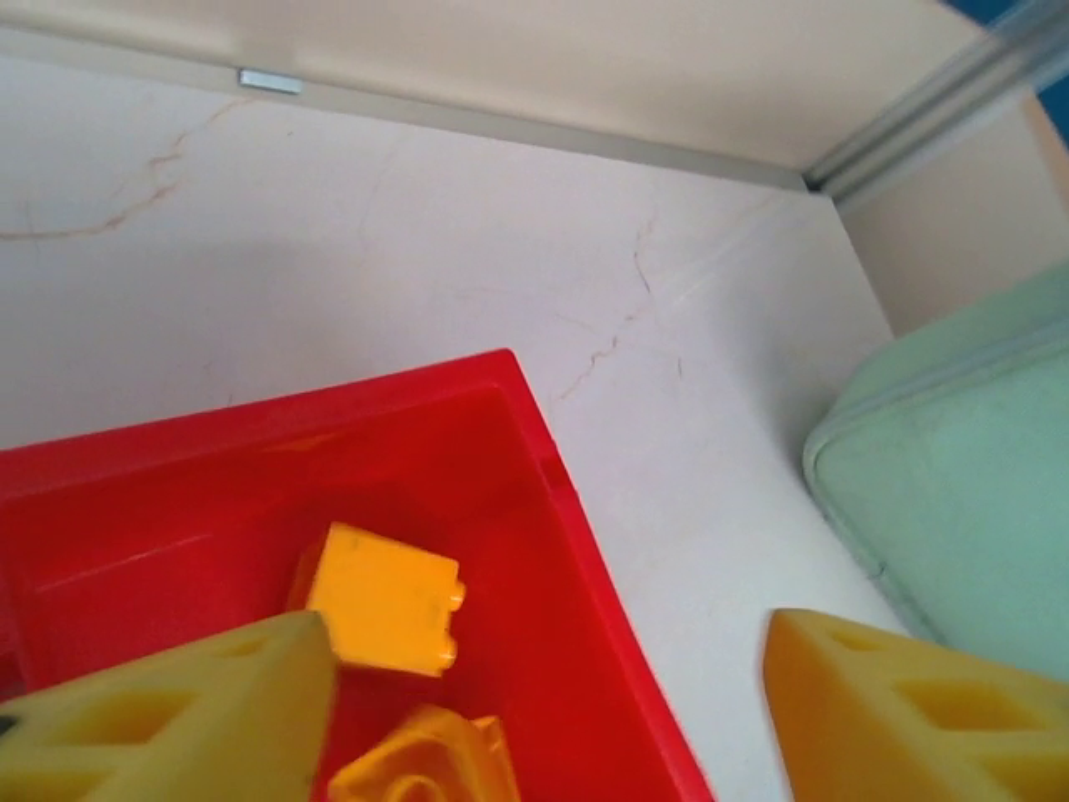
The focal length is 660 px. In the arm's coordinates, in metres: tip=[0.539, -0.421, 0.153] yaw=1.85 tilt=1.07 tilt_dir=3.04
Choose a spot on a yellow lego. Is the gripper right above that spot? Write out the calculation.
Yellow lego: at (385, 593)
Spot straight below the gripper: (302, 701)
Gap right in the picture ≈ 0.008 m
Gap up in the picture ≈ 0.024 m
Picture right, in the arm's axes = (cos(yaw), sin(yaw)) = (cos(1.85), sin(1.85)) = (-0.276, 0.961)
Picture up, in the arm's axes = (-sin(yaw), cos(yaw)) = (-0.961, -0.276)
Move = gap right × picture right + gap up × picture up = 0.008 × (-0.276, 0.961) + 0.024 × (-0.961, -0.276) = (-0.025, 0.001) m
Target = tip + move = (0.539, -0.421) + (-0.025, 0.001) = (0.514, -0.420) m
Length of the move = √((-0.025)² + 0.001²) = 0.025 m
Lined up (within 0.02 m)? 0.025 ≥ 0.02, so no
